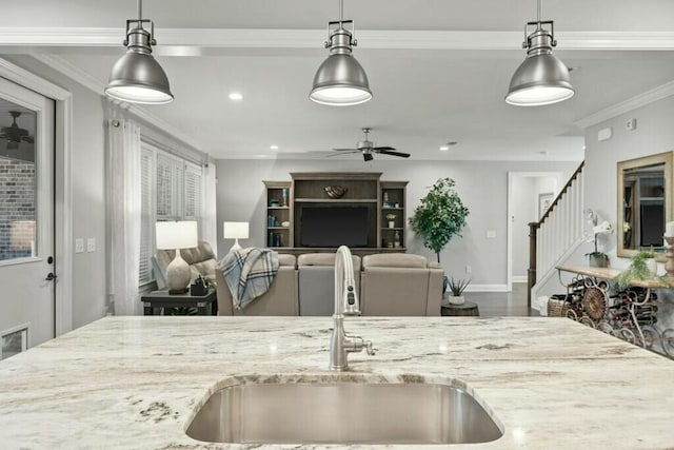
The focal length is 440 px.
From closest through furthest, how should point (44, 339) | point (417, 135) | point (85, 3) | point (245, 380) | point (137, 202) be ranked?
point (245, 380) < point (85, 3) < point (44, 339) < point (137, 202) < point (417, 135)

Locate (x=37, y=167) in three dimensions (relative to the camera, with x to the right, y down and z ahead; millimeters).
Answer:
(-2238, -433, 3268)

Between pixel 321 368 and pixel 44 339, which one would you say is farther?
pixel 44 339

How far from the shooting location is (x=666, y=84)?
388cm

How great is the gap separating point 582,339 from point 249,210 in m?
7.02

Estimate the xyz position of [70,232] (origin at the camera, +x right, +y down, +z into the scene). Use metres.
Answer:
(-2.13, 0.06, 3.50)

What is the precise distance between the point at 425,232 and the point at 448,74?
421 cm

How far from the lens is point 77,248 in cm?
363

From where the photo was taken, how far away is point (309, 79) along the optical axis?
380cm

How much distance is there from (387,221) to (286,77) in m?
4.64

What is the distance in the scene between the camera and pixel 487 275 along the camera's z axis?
8.10 meters

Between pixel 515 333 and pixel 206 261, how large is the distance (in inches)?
213

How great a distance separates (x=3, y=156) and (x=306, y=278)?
7.89ft

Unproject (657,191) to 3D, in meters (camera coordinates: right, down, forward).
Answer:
(3.02, -0.32, 4.12)

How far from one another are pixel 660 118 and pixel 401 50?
298cm

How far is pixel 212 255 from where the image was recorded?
6.63 m

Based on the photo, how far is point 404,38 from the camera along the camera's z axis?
2617 millimetres

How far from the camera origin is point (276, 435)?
3.88 ft

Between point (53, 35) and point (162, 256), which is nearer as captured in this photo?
point (53, 35)

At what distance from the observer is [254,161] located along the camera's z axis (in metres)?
8.07

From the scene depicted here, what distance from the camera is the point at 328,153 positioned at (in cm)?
765

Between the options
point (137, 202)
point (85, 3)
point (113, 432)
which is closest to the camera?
point (113, 432)

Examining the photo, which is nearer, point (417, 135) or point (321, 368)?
point (321, 368)
